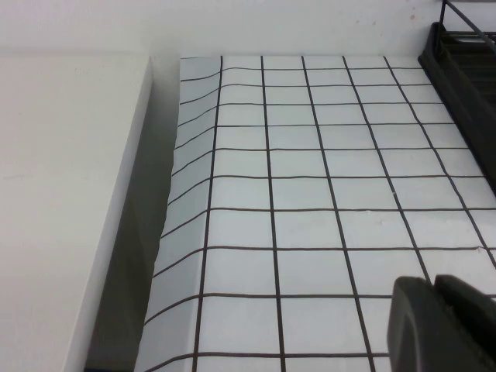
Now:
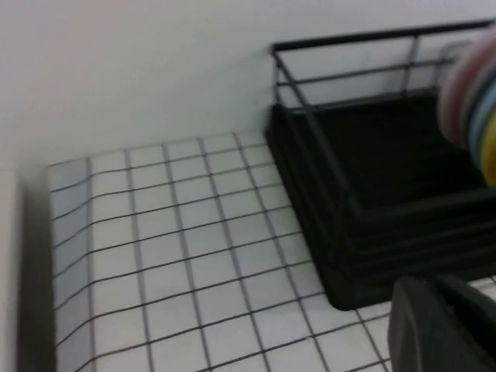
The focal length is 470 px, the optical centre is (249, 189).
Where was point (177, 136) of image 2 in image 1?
[321, 42]
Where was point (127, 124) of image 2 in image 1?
[272, 16]
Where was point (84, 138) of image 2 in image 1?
[225, 26]
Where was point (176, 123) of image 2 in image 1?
[324, 25]
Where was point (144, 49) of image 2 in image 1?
out of view
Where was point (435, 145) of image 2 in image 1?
out of view
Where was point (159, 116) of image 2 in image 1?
[308, 12]
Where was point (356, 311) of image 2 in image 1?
out of view
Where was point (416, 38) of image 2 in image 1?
out of view
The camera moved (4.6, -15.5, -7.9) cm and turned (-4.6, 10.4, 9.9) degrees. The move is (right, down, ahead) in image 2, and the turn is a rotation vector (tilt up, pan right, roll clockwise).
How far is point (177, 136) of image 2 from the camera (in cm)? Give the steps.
Match in image 1: (321, 42)
Lens distortion: small
With the camera's turn undone = (321, 42) rotated by (4.6, -10.4, -9.9) degrees = (206, -3)
Disparity in y = -3 − 136 = -139 px
Pixels from centre = -3 − 189 = -192 px
Depth = (focal length × move down − pixels from centre × move ahead) / disparity = (470 × (-15.5) − (-192) × (-7.9)) / (-139) = (-7285 − 1516.8) / (-139) = -8801.8 / (-139) = 63.3 cm
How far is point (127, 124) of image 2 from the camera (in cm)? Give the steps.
Match in image 1: (272, 16)
Lens distortion: small
With the camera's turn undone = (272, 16) rotated by (4.6, -10.4, -9.9) degrees = (151, -25)
Disparity in y = -25 − 124 = -149 px
Pixels from centre = -25 − 189 = -214 px
Depth = (focal length × move down − pixels from centre × move ahead) / disparity = (470 × (-15.5) − (-214) × (-7.9)) / (-149) = (-7285 − 1690.6) / (-149) = -8975.6 / (-149) = 60.2 cm
